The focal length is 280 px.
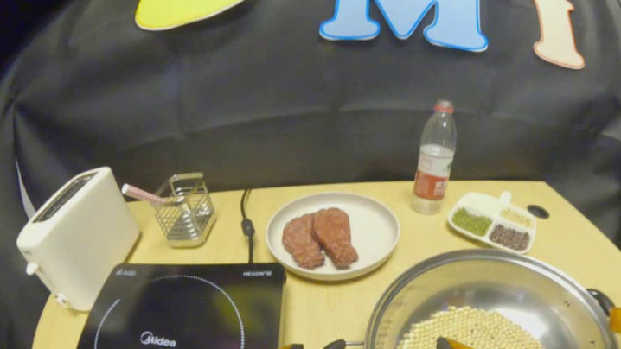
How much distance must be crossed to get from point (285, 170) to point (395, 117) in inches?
10.43

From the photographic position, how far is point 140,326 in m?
0.231

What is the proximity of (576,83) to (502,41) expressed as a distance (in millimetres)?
238

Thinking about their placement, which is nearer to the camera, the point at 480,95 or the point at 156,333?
the point at 156,333

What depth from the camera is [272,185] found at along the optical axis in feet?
2.028

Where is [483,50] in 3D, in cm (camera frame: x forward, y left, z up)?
(45.0, -33.7, 32.6)

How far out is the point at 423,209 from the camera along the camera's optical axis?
1.555 feet

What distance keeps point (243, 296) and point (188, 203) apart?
0.213 meters

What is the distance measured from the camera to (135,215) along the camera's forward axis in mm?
574

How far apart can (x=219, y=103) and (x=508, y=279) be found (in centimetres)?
59.9

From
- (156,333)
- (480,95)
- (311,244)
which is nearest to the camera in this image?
(156,333)

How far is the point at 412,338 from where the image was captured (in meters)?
0.225

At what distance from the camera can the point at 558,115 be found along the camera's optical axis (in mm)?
443

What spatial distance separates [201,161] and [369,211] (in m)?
0.384

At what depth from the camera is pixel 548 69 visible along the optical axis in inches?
16.26

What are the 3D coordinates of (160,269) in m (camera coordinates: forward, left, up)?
(0.326, 0.217, -0.133)

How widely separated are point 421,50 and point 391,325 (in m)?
0.548

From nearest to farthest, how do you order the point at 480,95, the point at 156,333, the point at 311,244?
the point at 156,333, the point at 311,244, the point at 480,95

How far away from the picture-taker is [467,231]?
15.31 inches

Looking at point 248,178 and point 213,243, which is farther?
point 248,178

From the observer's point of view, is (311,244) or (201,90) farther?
(201,90)

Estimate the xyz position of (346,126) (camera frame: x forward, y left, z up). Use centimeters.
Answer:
(55.9, -7.0, 11.3)

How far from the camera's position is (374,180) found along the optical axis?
24.13 inches
